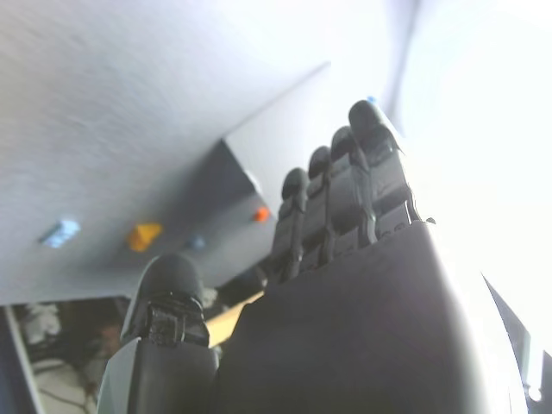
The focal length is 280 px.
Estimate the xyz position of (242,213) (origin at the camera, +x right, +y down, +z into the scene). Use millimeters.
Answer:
(-95, -12, 515)

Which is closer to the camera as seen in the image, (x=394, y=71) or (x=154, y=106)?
(x=154, y=106)

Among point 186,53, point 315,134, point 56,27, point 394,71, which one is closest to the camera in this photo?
point 56,27

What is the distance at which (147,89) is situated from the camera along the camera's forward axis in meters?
0.21

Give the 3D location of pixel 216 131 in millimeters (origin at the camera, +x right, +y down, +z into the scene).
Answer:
(-82, -92, 295)

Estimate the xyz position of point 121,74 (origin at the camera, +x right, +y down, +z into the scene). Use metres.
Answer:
(-0.120, -0.100, 0.193)

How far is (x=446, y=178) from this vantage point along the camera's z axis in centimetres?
48.8

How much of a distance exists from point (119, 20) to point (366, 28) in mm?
231

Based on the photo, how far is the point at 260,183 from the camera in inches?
11.22

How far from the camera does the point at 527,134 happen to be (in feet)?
1.03

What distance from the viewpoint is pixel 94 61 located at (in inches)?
6.97

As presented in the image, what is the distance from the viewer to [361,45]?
310 millimetres

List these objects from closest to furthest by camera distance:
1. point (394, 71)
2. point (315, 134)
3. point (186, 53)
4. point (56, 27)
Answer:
point (56, 27)
point (186, 53)
point (315, 134)
point (394, 71)

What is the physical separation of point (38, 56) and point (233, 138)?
16.7cm

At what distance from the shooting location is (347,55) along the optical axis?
0.31 meters

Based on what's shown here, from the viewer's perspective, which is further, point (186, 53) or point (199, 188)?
point (199, 188)

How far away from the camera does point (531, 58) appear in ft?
0.82

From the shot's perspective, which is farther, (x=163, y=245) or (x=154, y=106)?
(x=163, y=245)

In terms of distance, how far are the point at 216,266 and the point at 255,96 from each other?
50.9cm

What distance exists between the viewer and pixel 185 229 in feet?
1.47

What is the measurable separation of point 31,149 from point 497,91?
0.43 meters

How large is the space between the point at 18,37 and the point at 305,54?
214 millimetres

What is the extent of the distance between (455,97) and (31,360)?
2.797 ft
